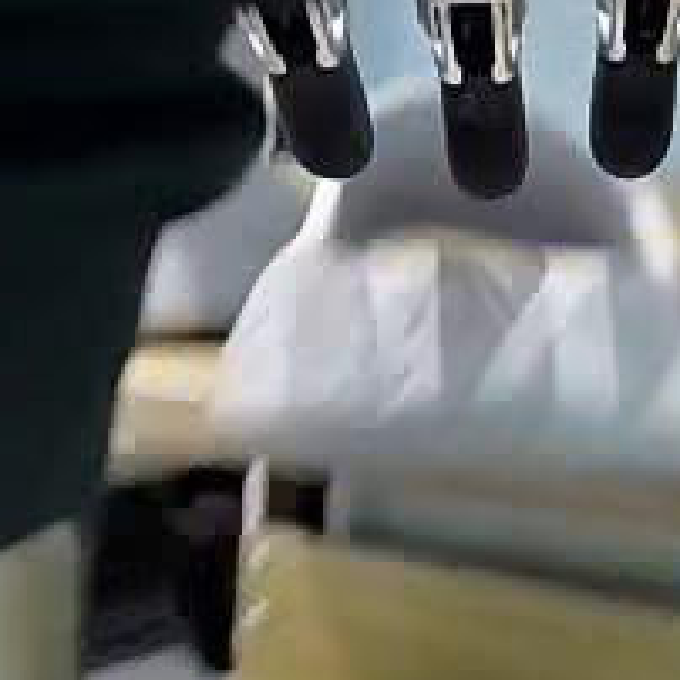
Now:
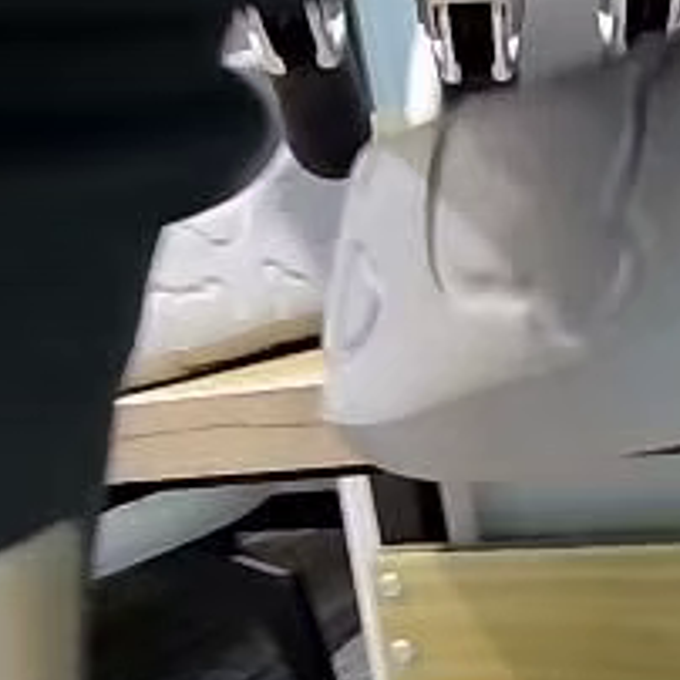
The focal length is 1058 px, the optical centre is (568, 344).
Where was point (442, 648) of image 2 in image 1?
[291, 625]
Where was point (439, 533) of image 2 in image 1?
[317, 525]
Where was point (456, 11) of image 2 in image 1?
on the gripper
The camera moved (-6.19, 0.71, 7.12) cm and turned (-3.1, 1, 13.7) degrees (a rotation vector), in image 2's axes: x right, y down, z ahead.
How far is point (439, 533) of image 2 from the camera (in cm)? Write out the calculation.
Same point in image 1: (317, 525)
Lens distortion: small
With the camera's turn undone = (317, 525) rotated by (3.1, -1, -13.7) degrees = (343, 524)
Disparity in x = 343 - 439 = -96 px
Pixels from centre = 343 - 568 = -225 px
Depth = (focal length * move right - pixels from centre * move ahead) / disparity = (1058 * (-6.19) - (-225) * 7.12) / (-96) = (-6549.02 - (-1602)) / (-96) = -4947.02 / (-96) = 51.5 cm
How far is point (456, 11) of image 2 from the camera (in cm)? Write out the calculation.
Same point in image 1: it moves with the camera, so can't triangulate
Depth by eye ≈ 14.6 cm
